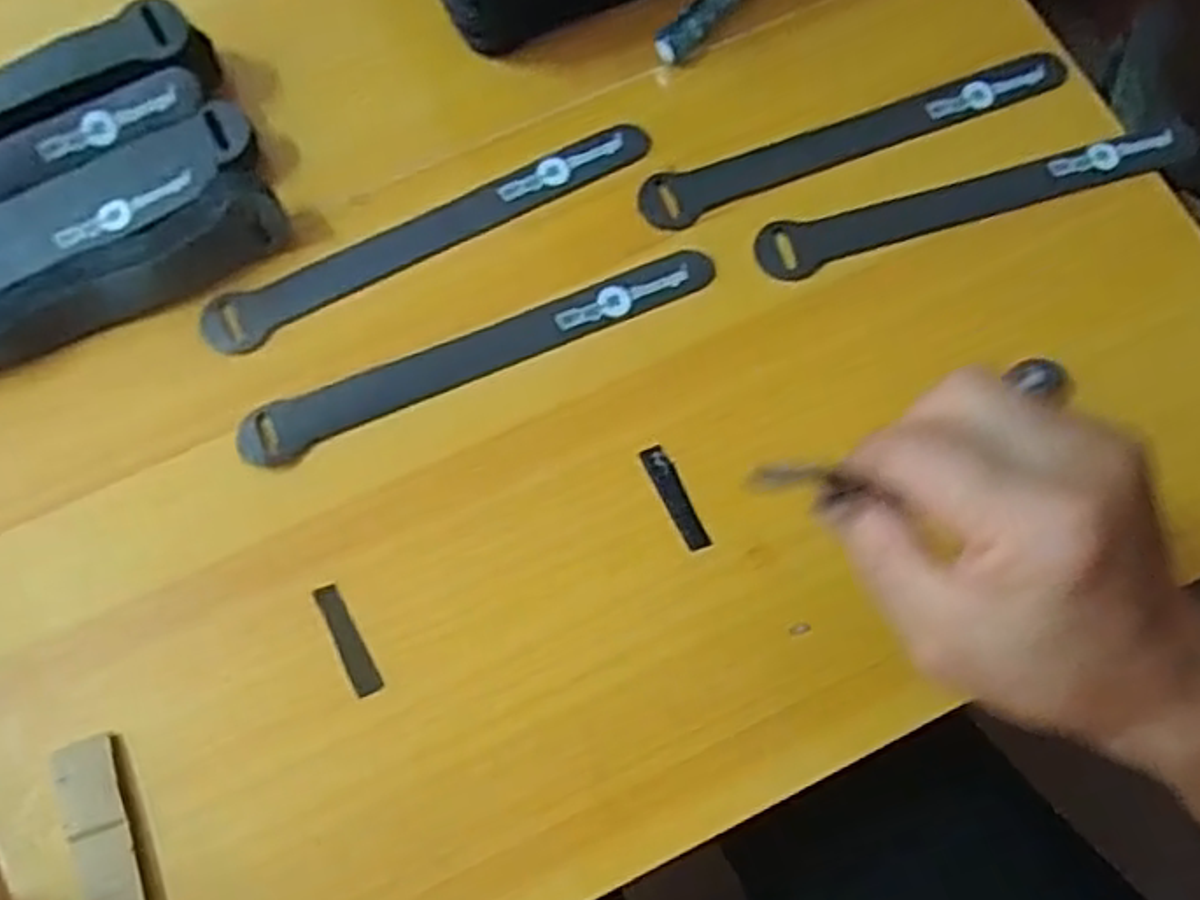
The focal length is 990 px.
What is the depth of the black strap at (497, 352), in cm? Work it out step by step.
Opposite edges: (237, 451), (707, 254)
True size ≈ 20.1 cm
Size in pixels = √((707 - 237)² + (451 - 254)²) = 510 px
Depth = focal length × true size / size in pixels = 990 × 20.1 / 510 = 39.0 cm
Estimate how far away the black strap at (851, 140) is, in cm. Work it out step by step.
Opposite edges: (640, 212), (1065, 69)
True size ≈ 19.1 cm
Size in pixels = √((1065 - 640)² + (212 - 69)²) = 448 px
Depth = focal length × true size / size in pixels = 990 × 19.1 / 448 = 42.2 cm
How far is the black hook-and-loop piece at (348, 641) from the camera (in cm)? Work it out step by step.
Opposite edges: (323, 586), (373, 695)
True size ≈ 4.4 cm
Size in pixels = √((373 - 323)² + (695 - 586)²) = 120 px
Depth = focal length × true size / size in pixels = 990 × 4.4 / 120 = 36.3 cm
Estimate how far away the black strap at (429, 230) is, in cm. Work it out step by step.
Opposite edges: (204, 337), (652, 143)
True size ≈ 20.1 cm
Size in pixels = √((652 - 204)² + (337 - 143)²) = 488 px
Depth = focal length × true size / size in pixels = 990 × 20.1 / 488 = 40.8 cm
